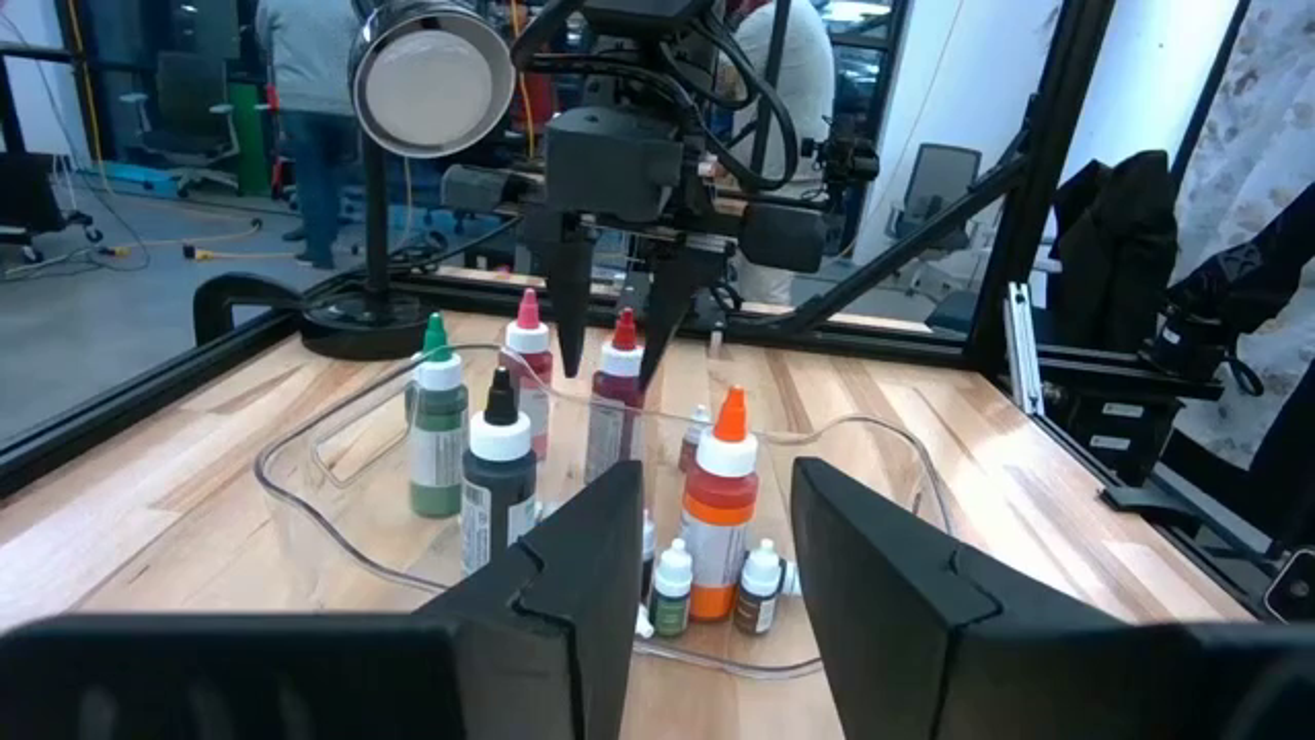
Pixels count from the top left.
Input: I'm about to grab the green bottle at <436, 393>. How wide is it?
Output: About 3.2 cm, judging by the image.
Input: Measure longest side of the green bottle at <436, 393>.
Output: Looks like 12.0 cm.
